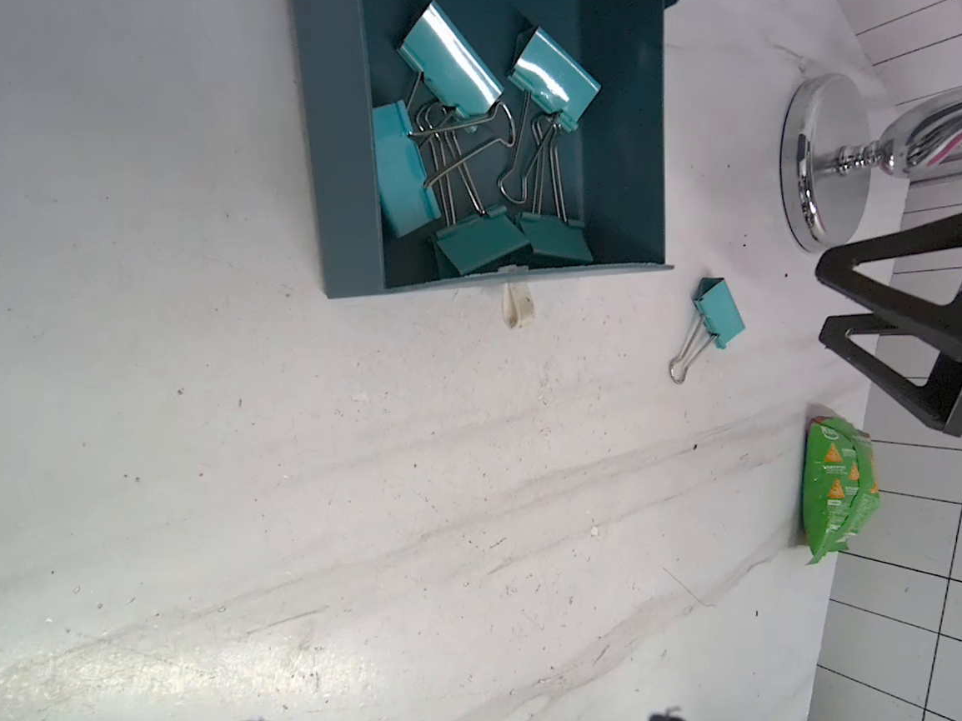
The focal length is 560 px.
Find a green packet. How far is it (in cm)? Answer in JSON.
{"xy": [837, 478], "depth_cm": 57.6}
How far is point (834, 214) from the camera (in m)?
0.54
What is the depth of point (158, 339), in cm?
22.7
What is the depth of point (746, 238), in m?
0.49
